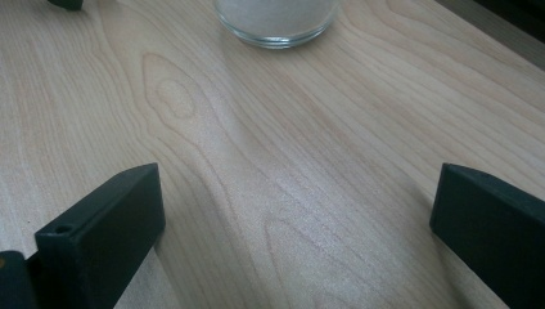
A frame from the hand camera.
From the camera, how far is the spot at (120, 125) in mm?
160 mm
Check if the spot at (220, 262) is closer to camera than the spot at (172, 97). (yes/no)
yes
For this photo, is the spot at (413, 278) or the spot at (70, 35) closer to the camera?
the spot at (413, 278)
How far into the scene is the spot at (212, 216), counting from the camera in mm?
135 mm
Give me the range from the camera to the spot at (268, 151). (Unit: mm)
153 mm
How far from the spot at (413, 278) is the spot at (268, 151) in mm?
91 mm
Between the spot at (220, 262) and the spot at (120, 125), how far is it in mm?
98 mm
